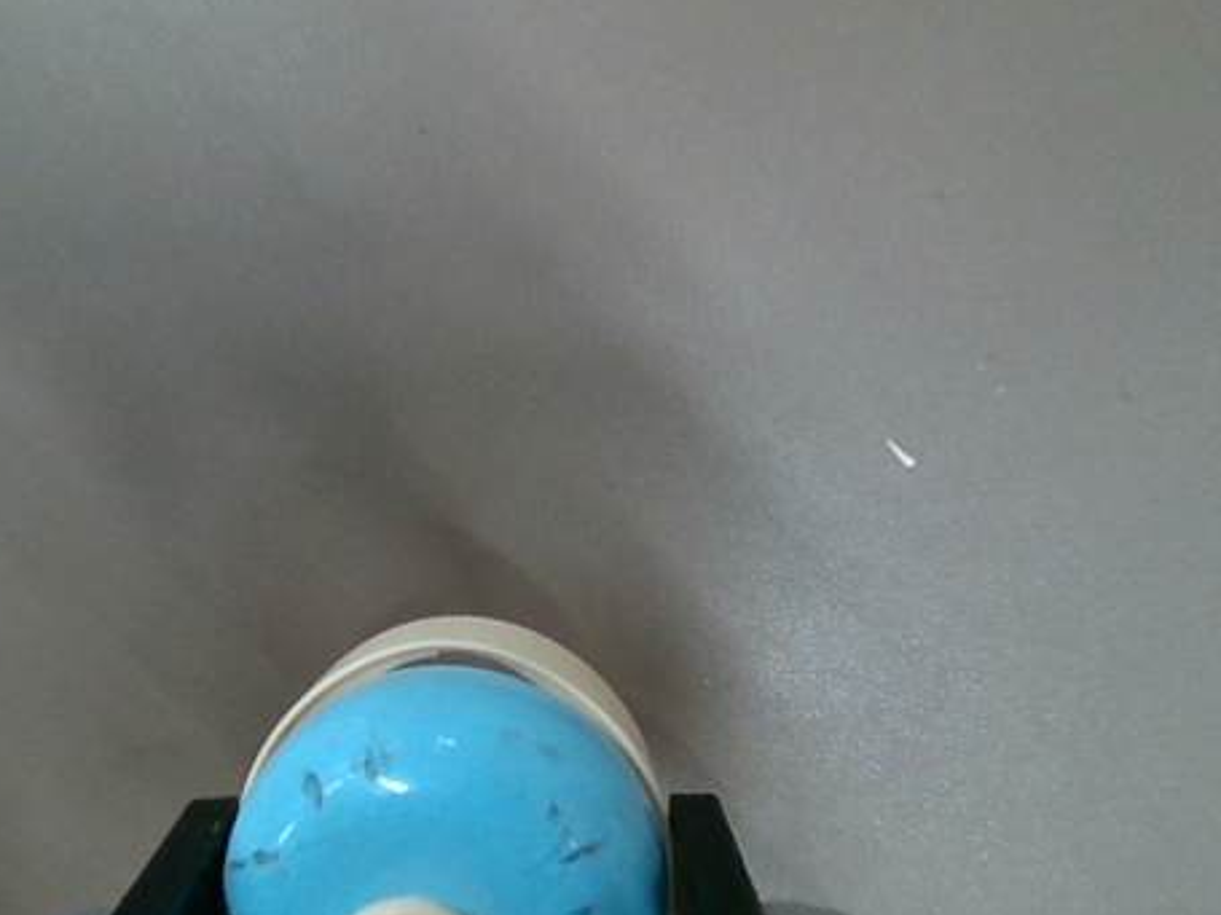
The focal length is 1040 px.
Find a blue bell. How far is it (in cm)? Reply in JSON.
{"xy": [449, 894], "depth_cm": 11.6}
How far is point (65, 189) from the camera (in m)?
0.192
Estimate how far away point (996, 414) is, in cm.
18.4
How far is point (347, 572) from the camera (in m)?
0.189
